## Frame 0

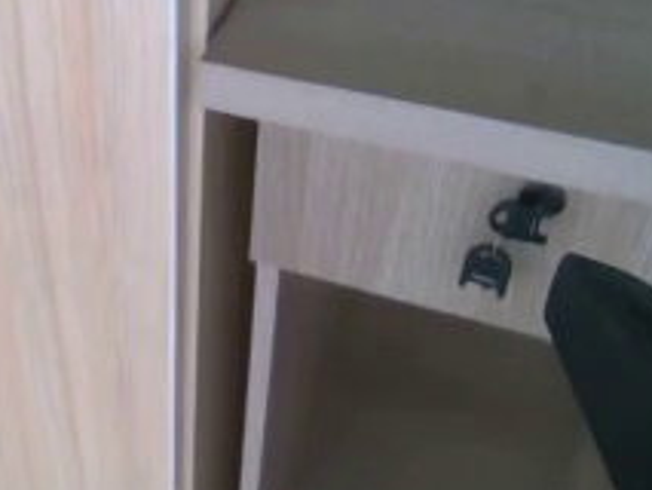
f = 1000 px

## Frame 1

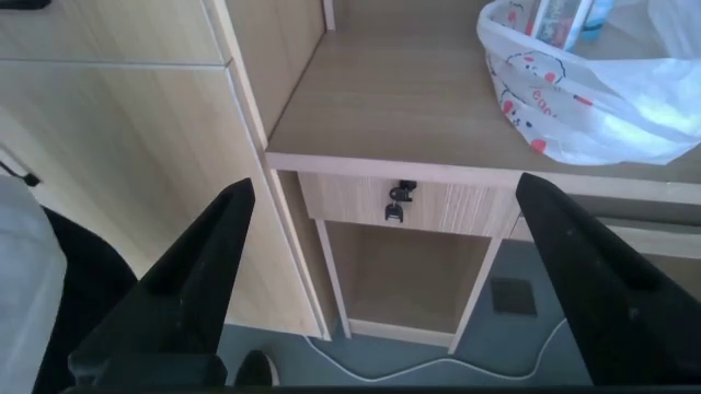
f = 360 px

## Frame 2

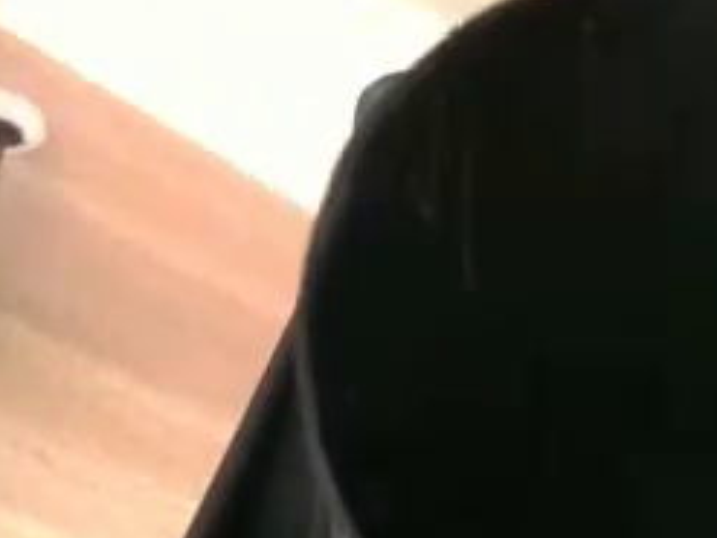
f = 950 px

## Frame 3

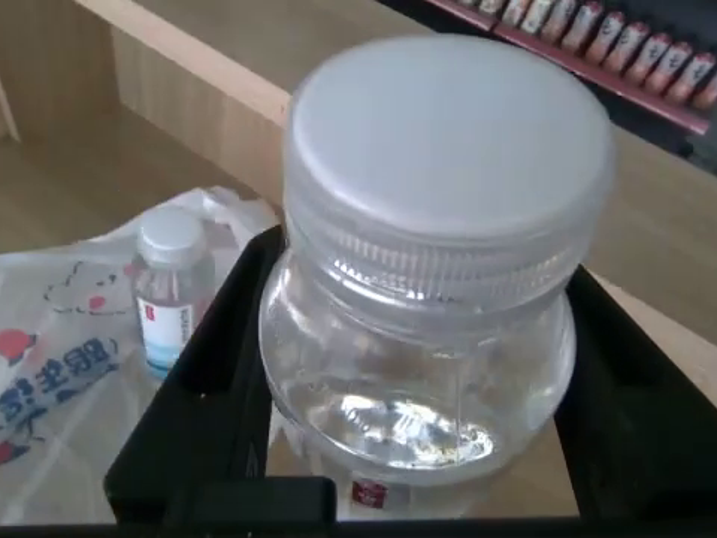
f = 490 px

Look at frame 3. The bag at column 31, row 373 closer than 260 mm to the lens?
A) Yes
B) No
B
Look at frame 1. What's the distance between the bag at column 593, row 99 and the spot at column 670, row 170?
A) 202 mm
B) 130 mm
B
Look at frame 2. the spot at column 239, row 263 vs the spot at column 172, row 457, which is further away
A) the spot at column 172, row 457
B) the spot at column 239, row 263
B
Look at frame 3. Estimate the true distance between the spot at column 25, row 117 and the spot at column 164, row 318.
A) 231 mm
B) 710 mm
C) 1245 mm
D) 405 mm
D
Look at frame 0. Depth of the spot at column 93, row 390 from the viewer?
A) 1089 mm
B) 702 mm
B
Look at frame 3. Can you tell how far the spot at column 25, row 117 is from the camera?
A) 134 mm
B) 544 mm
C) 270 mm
B
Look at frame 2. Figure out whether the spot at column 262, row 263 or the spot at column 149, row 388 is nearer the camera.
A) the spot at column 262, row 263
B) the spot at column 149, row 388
B
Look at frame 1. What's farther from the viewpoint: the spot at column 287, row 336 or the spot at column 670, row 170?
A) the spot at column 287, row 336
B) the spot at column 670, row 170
A
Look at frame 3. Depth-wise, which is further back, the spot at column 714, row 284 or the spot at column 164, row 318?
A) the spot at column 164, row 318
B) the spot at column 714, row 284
A
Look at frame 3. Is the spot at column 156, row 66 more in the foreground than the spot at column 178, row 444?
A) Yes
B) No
B
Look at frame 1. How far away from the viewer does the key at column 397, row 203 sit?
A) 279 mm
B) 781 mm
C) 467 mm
C
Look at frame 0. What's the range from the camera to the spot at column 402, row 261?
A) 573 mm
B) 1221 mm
A
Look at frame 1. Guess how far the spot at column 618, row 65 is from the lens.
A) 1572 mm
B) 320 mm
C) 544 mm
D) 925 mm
B
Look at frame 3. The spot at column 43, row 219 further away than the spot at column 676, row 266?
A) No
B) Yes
B
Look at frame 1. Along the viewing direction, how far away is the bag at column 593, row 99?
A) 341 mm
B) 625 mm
A
